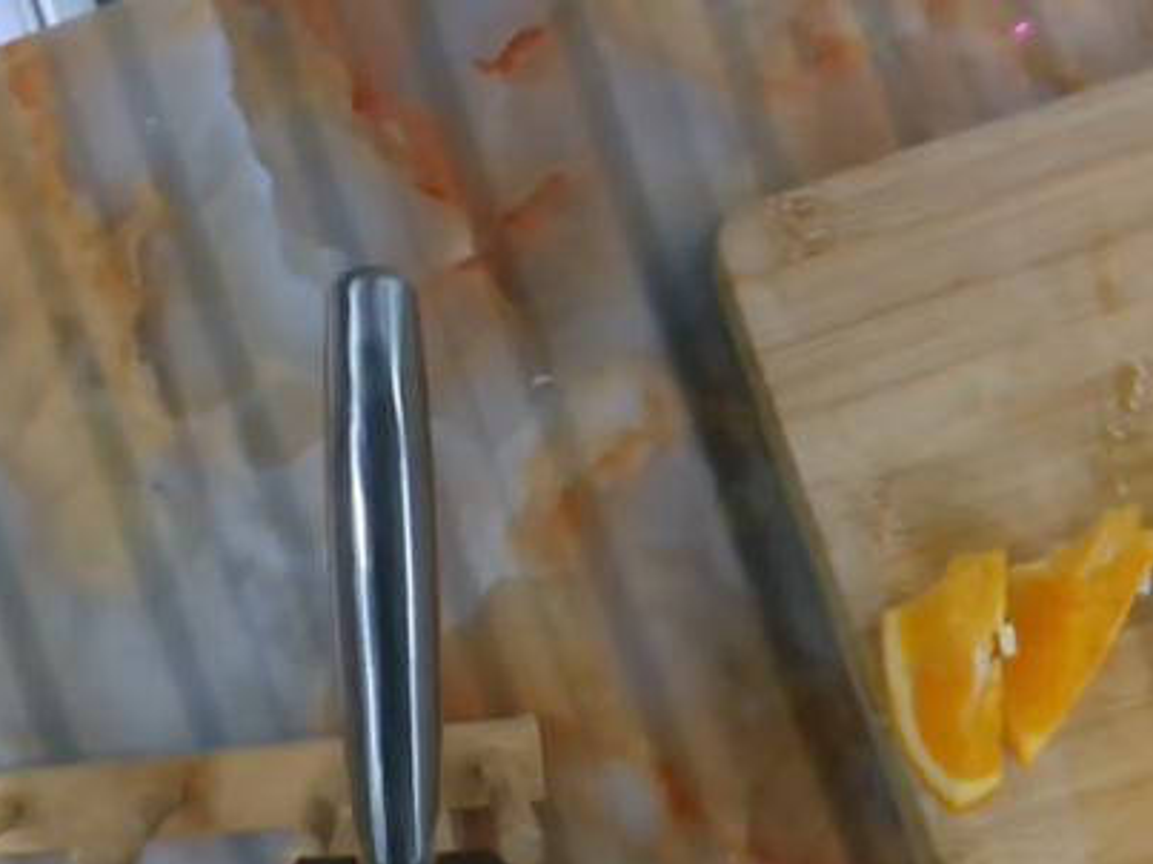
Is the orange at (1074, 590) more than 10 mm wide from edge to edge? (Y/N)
Y
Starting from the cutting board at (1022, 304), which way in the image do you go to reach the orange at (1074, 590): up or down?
down
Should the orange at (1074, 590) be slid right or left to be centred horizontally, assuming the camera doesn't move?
left
